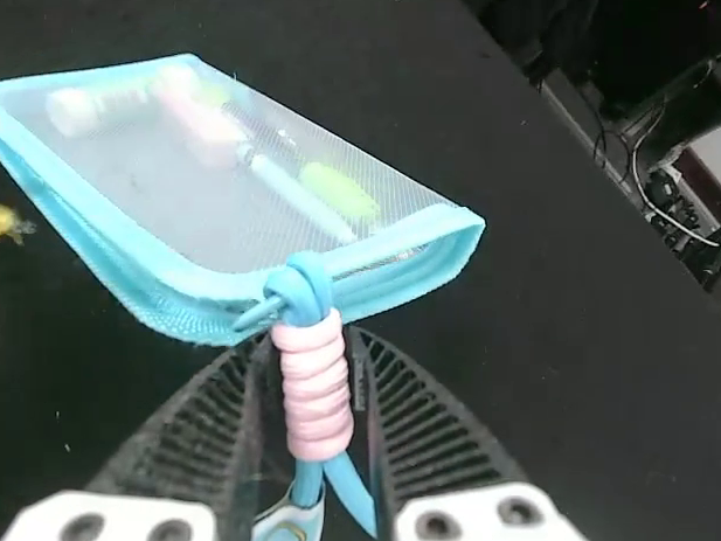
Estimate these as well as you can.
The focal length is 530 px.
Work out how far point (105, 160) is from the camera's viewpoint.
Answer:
21.5 cm
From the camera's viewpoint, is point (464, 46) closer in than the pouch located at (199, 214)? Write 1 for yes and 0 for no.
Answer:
0
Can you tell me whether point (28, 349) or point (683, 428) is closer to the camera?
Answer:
point (28, 349)
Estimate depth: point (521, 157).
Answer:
40.2 cm
